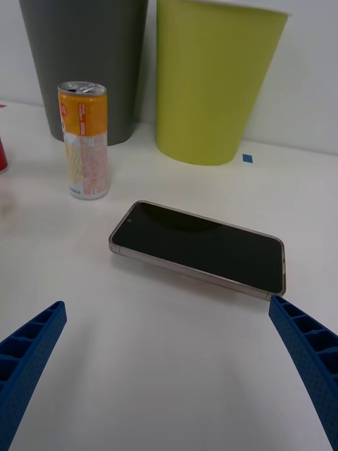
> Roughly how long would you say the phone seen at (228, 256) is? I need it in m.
0.161 meters
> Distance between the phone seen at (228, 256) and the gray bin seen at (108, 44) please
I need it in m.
0.356 meters
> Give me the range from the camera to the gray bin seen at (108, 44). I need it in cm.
39.9 centimeters
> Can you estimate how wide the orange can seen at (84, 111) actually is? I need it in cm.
4.8 centimeters
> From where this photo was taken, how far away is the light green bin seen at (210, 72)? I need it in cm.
39.0 centimeters
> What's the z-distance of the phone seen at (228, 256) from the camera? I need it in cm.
25.6 centimeters
